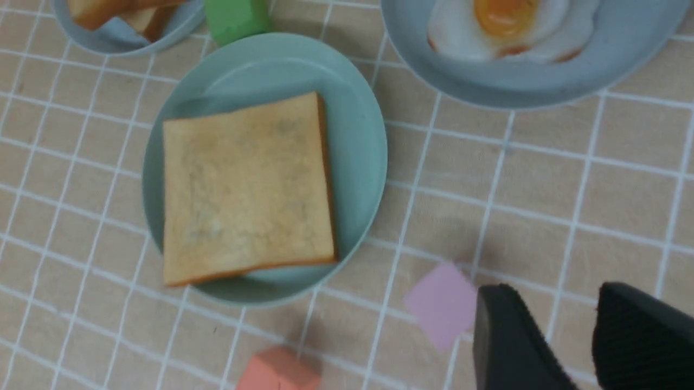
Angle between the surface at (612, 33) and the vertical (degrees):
79
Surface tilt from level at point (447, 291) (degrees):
1
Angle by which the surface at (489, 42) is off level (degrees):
11
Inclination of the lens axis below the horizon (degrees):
68
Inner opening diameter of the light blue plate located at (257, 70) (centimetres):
17.9
